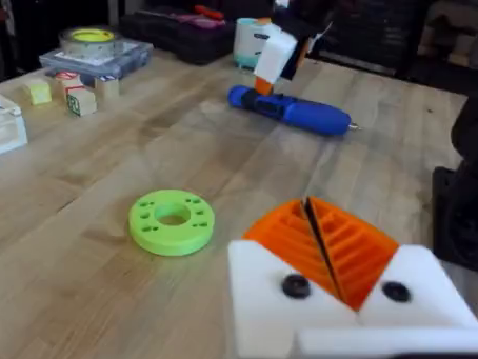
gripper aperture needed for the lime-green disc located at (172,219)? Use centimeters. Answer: 8.6 cm
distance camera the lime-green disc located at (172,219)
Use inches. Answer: It's 16.3 in away.
